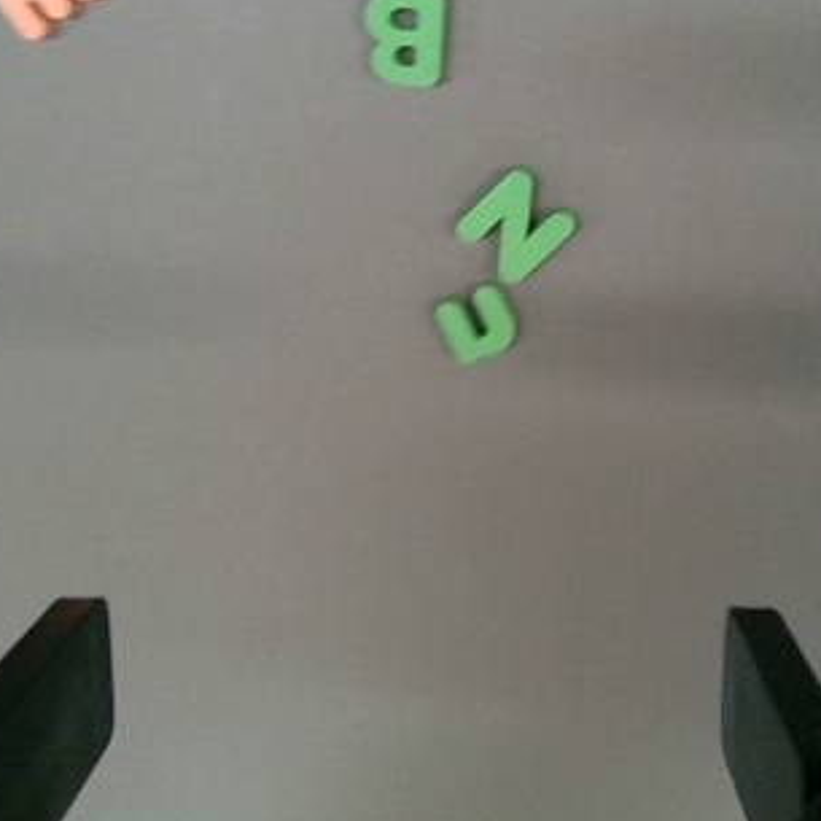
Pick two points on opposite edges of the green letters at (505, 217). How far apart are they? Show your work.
True span ≈ 3.0 cm
Edge pixels: (484, 196), (545, 257)
Apparent span = √((545 − 484)² + (257 − 196)²) = 86 px
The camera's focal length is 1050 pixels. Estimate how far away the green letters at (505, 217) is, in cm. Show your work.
Distance from the camera = focal length × true span ÷ apparent span = 1050 × 3.0 ÷ 86 = 36.6 cm
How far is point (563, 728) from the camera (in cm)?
42.6
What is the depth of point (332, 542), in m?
0.406
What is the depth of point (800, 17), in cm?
33.8
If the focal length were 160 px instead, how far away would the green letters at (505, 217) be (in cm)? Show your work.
Distance from the camera = focal length × true span ÷ apparent span = 160 × 3.0 ÷ 86 = 5.6 cm
